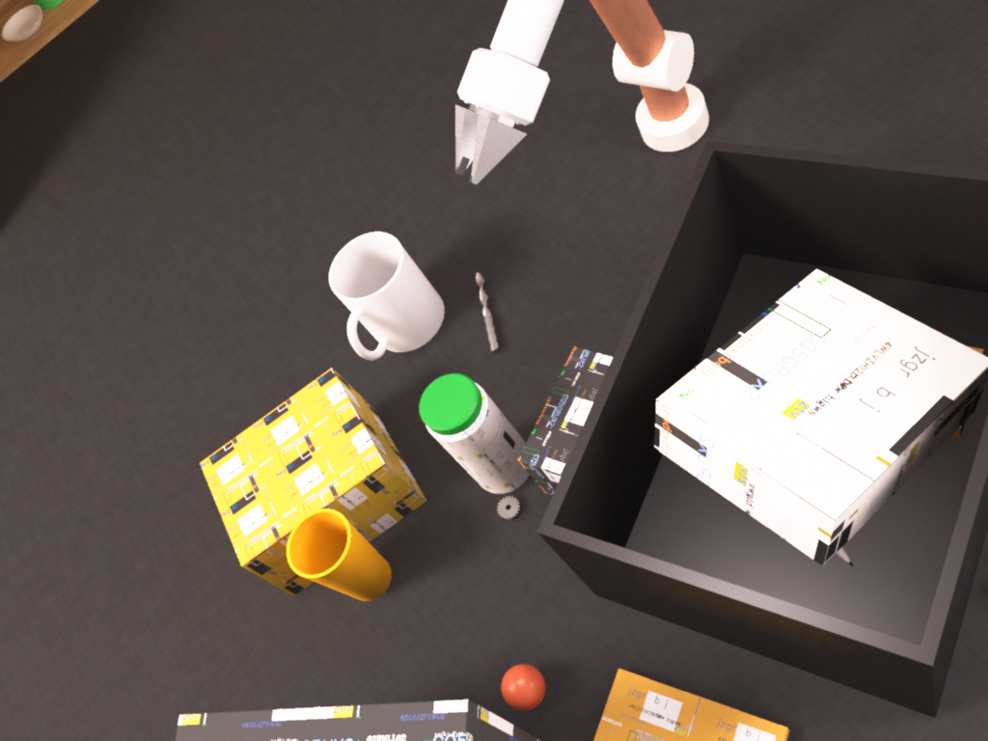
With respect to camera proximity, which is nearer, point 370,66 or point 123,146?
point 370,66

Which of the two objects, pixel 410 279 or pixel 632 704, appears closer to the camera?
pixel 632 704

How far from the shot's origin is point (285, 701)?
3.339ft

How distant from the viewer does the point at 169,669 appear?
42.76 inches

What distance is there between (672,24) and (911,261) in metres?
0.486

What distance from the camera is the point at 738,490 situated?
0.798 meters

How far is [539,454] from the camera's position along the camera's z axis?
0.953 metres

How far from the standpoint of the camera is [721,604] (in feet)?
2.517

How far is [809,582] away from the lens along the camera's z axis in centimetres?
88.6

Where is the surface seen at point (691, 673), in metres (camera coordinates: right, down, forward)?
(0.171, 0.264, 0.888)

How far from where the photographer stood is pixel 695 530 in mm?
946

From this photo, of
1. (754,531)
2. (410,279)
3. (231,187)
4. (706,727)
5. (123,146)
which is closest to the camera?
(706,727)

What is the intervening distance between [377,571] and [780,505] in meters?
0.422

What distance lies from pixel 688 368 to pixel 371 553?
0.360m

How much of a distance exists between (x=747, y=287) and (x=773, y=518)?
0.337 meters

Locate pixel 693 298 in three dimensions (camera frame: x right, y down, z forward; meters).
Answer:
(0.190, -0.068, 0.974)

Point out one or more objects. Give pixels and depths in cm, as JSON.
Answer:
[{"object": "box", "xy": [308, 476], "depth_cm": 101.6}]

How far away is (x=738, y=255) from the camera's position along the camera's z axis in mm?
1059
